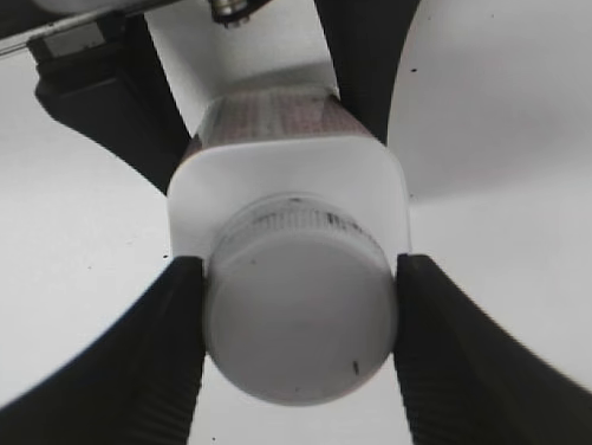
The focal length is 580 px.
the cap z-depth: 0.11m
